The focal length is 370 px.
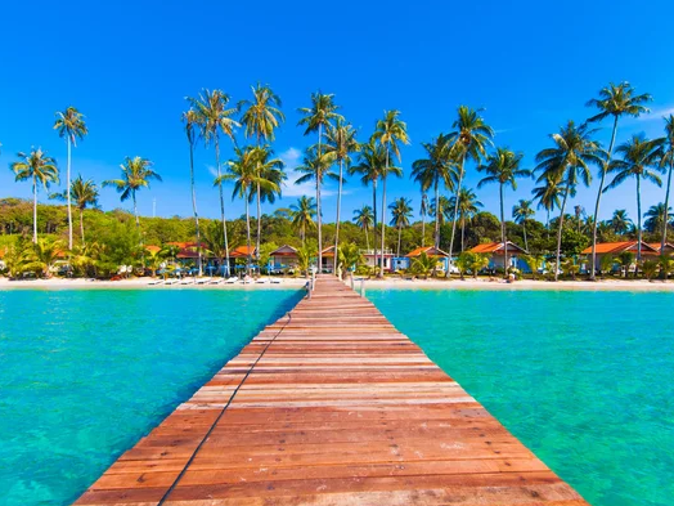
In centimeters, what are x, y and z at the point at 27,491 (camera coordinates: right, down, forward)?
(-367, 282, 442)

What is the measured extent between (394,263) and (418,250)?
4.30m

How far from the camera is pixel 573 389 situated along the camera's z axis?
7262 millimetres

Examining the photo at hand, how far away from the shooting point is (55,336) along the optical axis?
470 inches

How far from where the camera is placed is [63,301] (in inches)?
791

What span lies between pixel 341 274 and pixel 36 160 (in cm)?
3193

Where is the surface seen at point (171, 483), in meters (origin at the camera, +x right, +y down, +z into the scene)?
(-1.10, 1.53, 2.46)

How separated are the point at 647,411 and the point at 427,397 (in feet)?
16.5

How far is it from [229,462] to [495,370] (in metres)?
7.32

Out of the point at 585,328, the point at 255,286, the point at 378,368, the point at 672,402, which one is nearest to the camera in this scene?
the point at 378,368

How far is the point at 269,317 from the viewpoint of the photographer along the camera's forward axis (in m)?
15.6

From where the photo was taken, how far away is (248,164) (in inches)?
1235

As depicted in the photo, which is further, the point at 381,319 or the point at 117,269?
the point at 117,269

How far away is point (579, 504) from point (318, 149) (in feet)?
107

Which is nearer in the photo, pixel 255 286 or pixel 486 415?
pixel 486 415

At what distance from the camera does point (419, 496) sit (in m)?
2.28

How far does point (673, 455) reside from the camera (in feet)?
16.4

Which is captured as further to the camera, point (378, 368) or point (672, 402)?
point (672, 402)

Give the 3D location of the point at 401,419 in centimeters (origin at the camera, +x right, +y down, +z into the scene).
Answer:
(62, 158, 349)

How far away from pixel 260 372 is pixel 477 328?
33.3 feet

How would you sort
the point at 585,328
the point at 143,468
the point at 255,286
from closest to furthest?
the point at 143,468 < the point at 585,328 < the point at 255,286

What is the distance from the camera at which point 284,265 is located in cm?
3871

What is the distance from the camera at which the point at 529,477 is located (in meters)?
2.51
